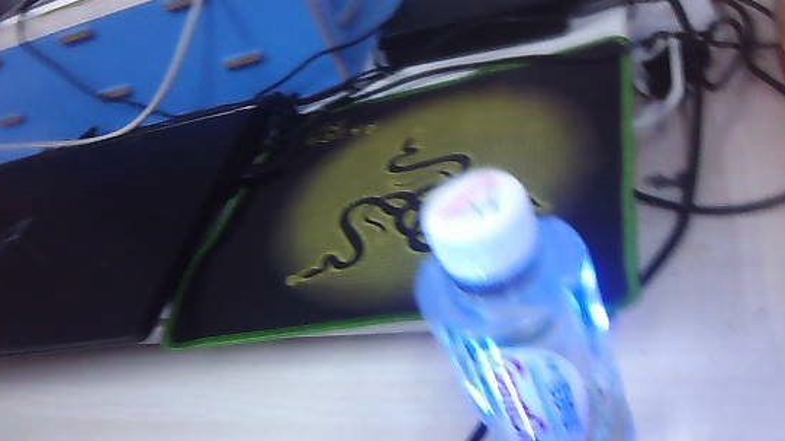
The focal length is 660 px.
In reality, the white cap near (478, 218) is 3.1 centimetres wide.
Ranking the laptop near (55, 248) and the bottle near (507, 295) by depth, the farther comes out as the laptop.
